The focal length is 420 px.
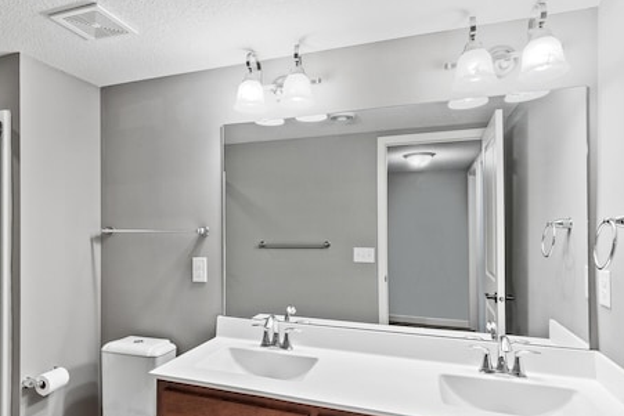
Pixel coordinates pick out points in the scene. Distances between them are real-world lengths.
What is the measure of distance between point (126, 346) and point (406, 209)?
1.56 m

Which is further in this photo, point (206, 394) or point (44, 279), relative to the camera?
point (44, 279)

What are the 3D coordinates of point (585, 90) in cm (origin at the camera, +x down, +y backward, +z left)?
(-44, -179, -103)

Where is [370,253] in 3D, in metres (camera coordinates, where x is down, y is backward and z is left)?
(0.22, -2.01, -0.26)

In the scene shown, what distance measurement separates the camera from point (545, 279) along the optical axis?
1.78m

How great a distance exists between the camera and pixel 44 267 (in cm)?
204

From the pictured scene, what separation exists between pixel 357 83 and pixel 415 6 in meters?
0.41

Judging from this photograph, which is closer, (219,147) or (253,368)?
(253,368)

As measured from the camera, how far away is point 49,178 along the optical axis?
2.10 metres

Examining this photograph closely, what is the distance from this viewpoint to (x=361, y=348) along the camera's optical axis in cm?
193

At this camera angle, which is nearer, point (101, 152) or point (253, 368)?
point (253, 368)

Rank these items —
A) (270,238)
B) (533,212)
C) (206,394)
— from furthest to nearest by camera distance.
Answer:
(270,238) > (533,212) > (206,394)

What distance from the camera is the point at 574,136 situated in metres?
1.79

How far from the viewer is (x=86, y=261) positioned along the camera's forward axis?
232 cm

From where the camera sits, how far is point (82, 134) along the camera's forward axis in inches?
91.9

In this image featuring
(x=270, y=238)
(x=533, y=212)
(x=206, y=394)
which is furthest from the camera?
(x=270, y=238)

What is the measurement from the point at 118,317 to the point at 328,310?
50.0 inches

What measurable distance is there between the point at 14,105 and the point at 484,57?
2.15 metres

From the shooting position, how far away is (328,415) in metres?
1.38

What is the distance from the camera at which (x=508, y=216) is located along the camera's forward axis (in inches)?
72.2

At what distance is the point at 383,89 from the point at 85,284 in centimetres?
192

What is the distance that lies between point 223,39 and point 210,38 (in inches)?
2.2

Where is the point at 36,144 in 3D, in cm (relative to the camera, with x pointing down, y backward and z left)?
(-33, -204, 140)
